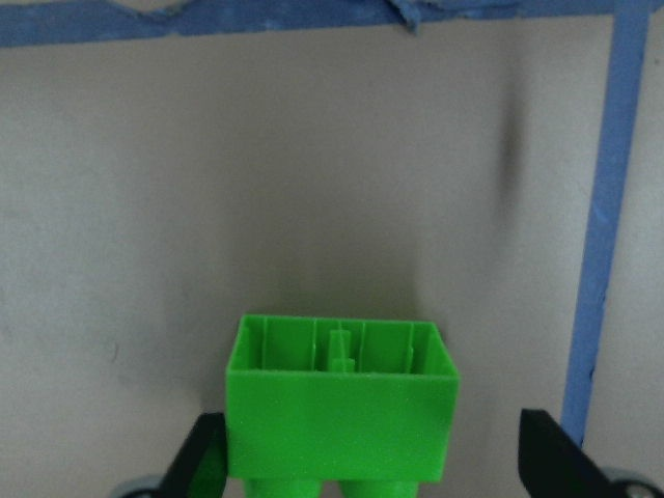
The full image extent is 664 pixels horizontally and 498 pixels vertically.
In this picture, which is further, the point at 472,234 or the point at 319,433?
the point at 472,234

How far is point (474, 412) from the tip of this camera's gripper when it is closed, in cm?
4.1

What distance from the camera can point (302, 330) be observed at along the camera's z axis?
145 mm

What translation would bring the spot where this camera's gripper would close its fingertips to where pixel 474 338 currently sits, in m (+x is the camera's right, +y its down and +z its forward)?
(0.035, -0.028, 0.001)

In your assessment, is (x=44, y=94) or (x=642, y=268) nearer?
(x=44, y=94)

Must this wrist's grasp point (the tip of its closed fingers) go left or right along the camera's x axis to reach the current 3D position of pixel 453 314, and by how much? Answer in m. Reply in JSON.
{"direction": "right", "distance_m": 0.027}

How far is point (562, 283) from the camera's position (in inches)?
6.16

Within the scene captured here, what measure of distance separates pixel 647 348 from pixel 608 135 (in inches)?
3.09

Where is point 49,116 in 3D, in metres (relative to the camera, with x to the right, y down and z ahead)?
(-0.078, -0.037, 0.131)

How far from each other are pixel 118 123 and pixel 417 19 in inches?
3.37

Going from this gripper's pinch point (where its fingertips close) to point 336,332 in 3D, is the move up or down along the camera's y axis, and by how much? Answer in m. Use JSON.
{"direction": "up", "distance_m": 0.034}

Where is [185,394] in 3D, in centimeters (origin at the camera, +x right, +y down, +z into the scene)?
(-5.0, 4.9, 16.4)

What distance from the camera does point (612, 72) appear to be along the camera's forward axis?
5.28 inches

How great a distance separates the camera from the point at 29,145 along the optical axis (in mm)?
133

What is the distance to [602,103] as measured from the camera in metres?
0.14

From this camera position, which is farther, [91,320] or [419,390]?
[91,320]

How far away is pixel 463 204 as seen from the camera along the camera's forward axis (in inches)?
5.73

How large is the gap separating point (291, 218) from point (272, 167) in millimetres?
16

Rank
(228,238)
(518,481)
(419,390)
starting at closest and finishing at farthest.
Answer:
(419,390) → (228,238) → (518,481)

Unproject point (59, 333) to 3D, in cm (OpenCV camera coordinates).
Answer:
(-8.7, 2.7, 15.4)

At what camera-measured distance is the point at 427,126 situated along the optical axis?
0.14m

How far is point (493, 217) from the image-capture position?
147 millimetres

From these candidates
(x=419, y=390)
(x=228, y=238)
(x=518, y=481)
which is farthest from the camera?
(x=518, y=481)

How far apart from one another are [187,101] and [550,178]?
0.11 m

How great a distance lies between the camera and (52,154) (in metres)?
0.13

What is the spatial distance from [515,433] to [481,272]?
68 millimetres

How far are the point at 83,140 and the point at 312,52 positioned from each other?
6.8 centimetres
